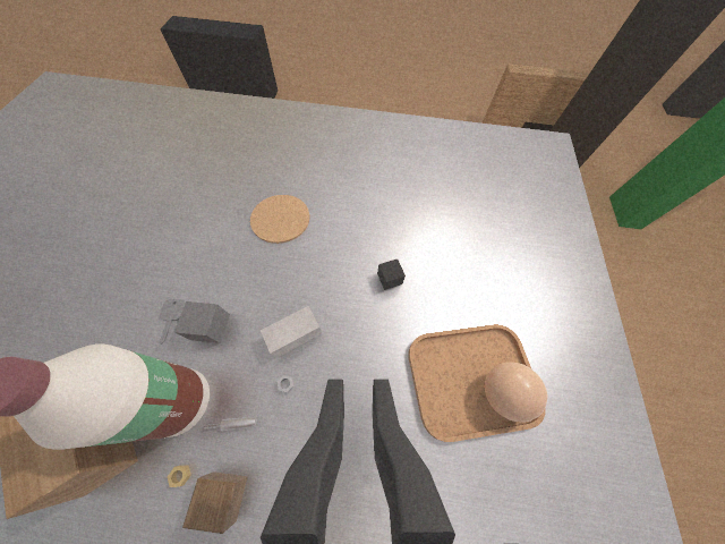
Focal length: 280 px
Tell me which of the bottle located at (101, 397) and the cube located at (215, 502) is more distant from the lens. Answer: the cube
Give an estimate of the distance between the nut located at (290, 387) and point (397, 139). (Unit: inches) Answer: about 17 inches
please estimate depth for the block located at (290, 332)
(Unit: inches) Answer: about 13 inches
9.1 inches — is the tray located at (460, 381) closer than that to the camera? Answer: no
